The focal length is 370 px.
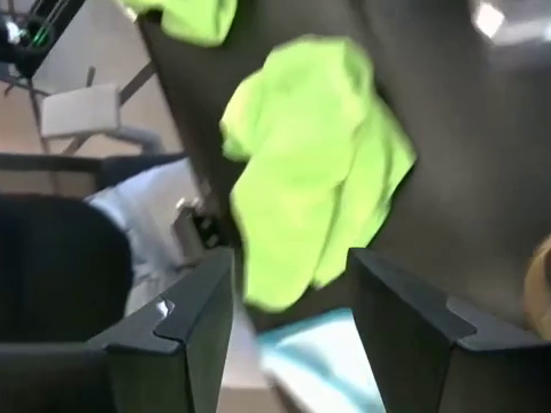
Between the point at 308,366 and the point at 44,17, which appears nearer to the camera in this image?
the point at 308,366

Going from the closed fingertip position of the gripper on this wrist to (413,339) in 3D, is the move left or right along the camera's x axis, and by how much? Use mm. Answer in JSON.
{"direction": "right", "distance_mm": 19}

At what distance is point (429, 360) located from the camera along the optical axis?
68 mm

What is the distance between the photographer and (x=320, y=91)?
253mm

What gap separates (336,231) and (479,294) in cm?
11.0

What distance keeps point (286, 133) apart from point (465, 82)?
0.137m

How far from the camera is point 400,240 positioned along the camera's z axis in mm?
300

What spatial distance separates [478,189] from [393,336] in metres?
0.228

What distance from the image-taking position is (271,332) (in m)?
0.357

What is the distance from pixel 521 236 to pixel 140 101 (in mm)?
1787

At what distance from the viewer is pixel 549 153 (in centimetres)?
24.8

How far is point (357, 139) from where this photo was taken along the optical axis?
0.863 feet

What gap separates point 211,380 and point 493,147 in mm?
264

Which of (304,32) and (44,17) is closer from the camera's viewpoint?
(304,32)

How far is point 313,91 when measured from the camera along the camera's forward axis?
25.8 centimetres

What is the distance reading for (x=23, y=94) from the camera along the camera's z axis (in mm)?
2358

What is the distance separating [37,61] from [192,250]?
0.497 meters

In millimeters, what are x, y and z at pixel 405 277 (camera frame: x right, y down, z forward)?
(30, 16, 86)

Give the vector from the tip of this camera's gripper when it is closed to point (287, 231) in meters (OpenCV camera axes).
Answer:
(0.002, 0.002, 0.200)

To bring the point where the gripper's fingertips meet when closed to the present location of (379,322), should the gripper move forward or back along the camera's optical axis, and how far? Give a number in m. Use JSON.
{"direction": "back", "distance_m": 0.022}

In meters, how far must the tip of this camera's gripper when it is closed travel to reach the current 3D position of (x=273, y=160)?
0.182

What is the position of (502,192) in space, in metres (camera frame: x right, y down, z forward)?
(0.158, -0.010, 0.263)

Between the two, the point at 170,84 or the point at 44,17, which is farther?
the point at 44,17

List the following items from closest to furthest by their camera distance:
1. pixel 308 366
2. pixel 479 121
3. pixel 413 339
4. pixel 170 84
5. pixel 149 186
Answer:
pixel 413 339 < pixel 479 121 < pixel 308 366 < pixel 170 84 < pixel 149 186

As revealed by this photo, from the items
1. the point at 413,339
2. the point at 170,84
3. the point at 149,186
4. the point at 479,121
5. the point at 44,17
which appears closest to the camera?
the point at 413,339

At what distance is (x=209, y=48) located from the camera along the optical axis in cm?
40.8

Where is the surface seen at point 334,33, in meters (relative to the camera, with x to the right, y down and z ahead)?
(0.052, -0.153, 0.330)
